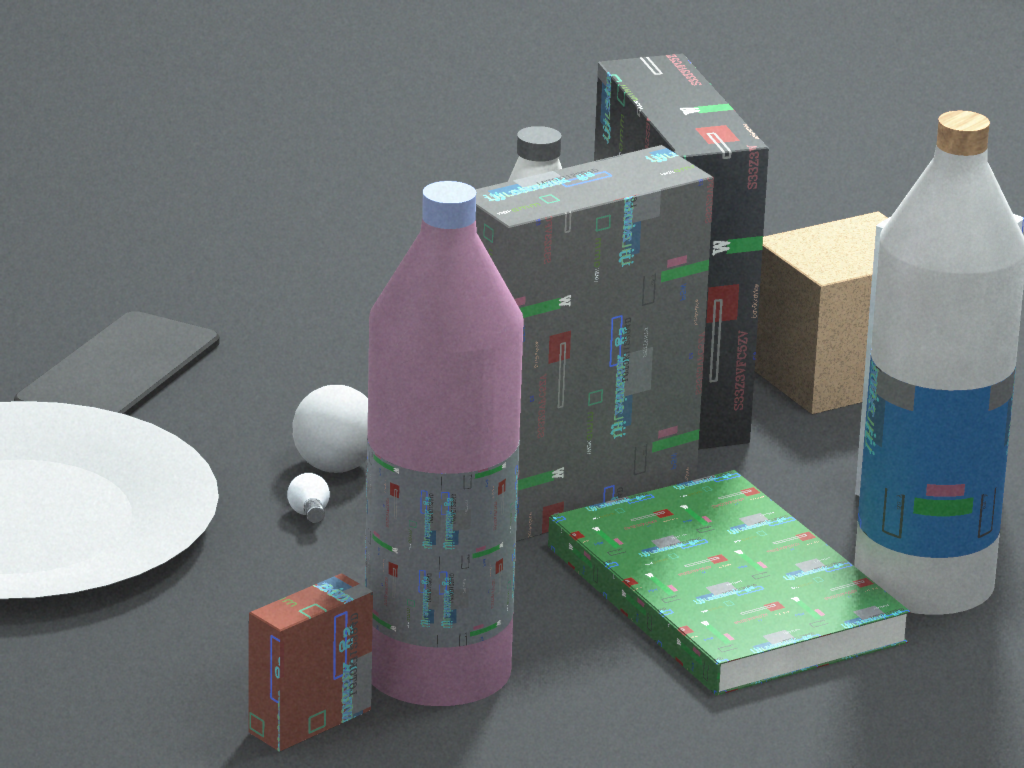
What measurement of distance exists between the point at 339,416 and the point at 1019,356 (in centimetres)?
51.1

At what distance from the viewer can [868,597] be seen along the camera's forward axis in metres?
2.475

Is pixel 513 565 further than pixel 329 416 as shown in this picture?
No

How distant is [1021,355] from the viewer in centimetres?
282.5

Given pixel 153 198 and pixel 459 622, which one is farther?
pixel 153 198

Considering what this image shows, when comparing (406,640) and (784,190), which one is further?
(784,190)

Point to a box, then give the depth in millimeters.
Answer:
[310, 661], 2331 millimeters

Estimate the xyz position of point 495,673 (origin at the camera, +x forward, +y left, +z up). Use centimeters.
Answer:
(240.0, 1.0, -17.1)

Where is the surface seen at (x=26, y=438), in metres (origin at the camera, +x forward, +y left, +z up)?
(2.652, 0.316, -0.035)

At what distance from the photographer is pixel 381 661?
94.27 inches

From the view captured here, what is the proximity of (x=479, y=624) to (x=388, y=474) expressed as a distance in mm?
110

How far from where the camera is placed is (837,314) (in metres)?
2.709

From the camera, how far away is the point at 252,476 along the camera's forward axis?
8.646 feet

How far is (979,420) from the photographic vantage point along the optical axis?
2.447m

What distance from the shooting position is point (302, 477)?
2.581 meters

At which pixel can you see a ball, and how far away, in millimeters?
(332, 428), 2608 millimeters

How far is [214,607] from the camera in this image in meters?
2.485

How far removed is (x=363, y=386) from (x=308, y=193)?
31.6cm

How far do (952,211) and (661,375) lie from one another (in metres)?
0.263
